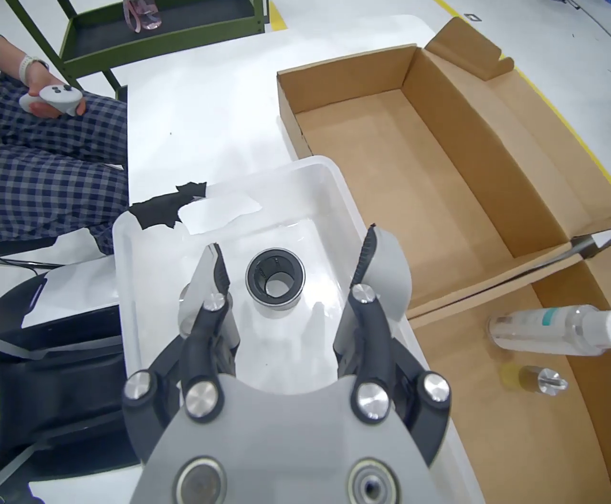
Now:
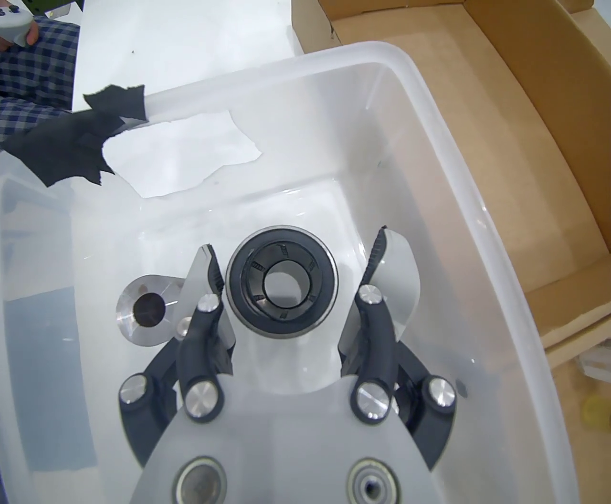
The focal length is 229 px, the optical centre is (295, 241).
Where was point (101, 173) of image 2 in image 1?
[175, 222]
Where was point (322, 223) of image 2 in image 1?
[302, 246]
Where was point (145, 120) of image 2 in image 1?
[204, 197]
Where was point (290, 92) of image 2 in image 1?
[276, 180]
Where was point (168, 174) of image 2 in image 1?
[209, 221]
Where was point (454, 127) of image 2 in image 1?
[389, 180]
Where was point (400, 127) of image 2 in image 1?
[333, 195]
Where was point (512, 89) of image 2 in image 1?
[433, 149]
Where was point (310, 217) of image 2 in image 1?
[294, 243]
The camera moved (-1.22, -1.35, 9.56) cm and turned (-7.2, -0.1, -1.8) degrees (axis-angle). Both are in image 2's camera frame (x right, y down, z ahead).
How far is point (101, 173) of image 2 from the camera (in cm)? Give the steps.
In image 1: (175, 222)
Lens distortion: small
Corrected for the turn = (175, 222) rotated by (7.2, 0.1, 1.8) degrees = (174, 189)
Parallax in x = 174 - 101 = 73 px
Pixels from centre = 174 - 295 = -121 px
Depth = (focal length · move right - pixels from centre · move ahead) / parallax = (229 · (-1.22) - (-121) · 9.56) / 73 = (-279.38 - (-1156.76)) / 73 = 877.38 / 73 = 12.0 cm
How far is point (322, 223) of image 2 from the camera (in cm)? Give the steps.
In image 1: (302, 246)
Lens distortion: small
Corrected for the turn = (302, 246) rotated by (7.2, 0.1, 1.8) degrees = (303, 217)
Parallax in x = 303 - 322 = -19 px
Pixels from centre = 303 - 295 = 8 px
Depth = (focal length · move right - pixels from centre · move ahead) / parallax = (229 · (-1.22) - 8 · 9.56) / (-19) = (-279.38 - 76.48) / (-19) = -355.86 / (-19) = 18.7 cm
